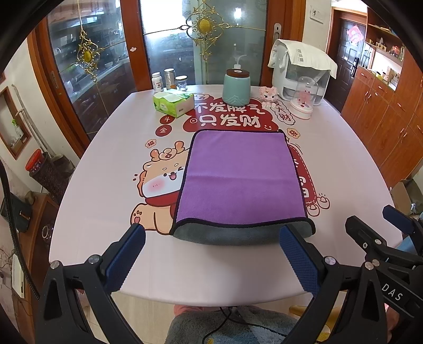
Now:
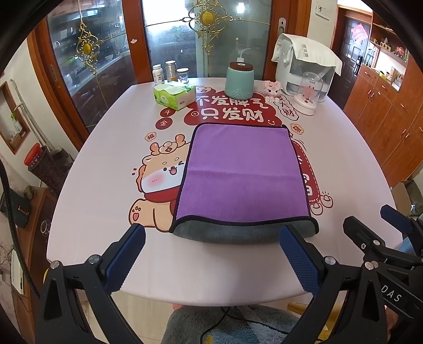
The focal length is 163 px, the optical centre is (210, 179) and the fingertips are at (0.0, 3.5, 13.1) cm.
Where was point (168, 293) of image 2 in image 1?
[168, 295]
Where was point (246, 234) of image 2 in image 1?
[244, 235]
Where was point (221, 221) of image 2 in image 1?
[219, 223]
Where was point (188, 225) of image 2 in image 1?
[187, 228]
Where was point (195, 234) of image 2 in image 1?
[194, 236]
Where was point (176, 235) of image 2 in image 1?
[177, 237]
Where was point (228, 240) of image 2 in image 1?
[226, 242]
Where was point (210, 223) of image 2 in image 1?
[208, 226]
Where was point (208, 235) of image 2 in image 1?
[207, 237]
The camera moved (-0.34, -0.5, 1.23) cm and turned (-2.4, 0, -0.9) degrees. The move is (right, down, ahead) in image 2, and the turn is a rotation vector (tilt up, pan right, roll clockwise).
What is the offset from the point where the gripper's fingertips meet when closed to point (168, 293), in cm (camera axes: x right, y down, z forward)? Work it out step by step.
In image 1: (168, 295)
Lens distortion: too large to triangulate
Estimated depth: about 23.3 cm
Right of the camera: about -7.6 cm
Down from the camera: about 20.5 cm
From the fingertips = (right, down, depth) - fingertips = (-7.6, 20.5, 23.3) - (0.0, 3.5, 13.1) = (-7.6, 17.0, 10.2) cm
If I closed now, would that point be between the fingertips? no
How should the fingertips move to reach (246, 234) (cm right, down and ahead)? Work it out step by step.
In image 1: (244, 235)
Lens distortion: small
Without the rotation = (244, 235) rotated by (2.4, 0, 0.9) degrees = (243, 228)
Disparity in y = 228 - 234 = -6 px, too small to triangulate
Estimated depth: about 28.1 cm
Right of the camera: about 6.7 cm
Down from the camera: about 10.0 cm
From the fingertips = (right, down, depth) - fingertips = (6.7, 10.0, 28.1) - (0.0, 3.5, 13.1) = (6.7, 6.5, 15.0) cm
If I closed now, would that point be between the fingertips? no
